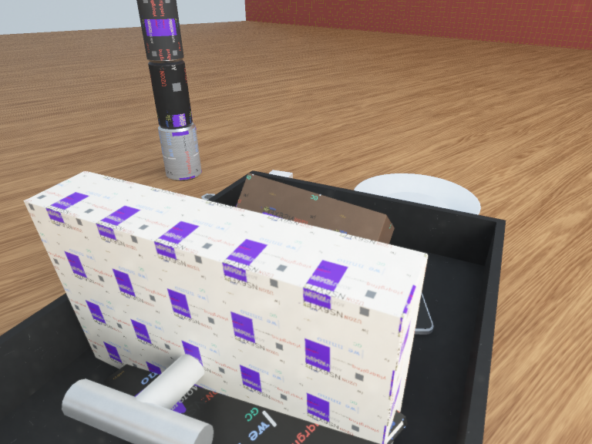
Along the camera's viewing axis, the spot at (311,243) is 26.9 cm out.
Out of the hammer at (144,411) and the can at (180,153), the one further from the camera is the can.
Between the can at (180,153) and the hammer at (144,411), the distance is 61.3 cm.
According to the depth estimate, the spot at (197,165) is 85.3 cm from the camera.
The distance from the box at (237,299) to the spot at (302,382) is 7.6 cm.
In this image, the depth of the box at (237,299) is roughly 26.9 cm.
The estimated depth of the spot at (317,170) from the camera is 89.3 cm.
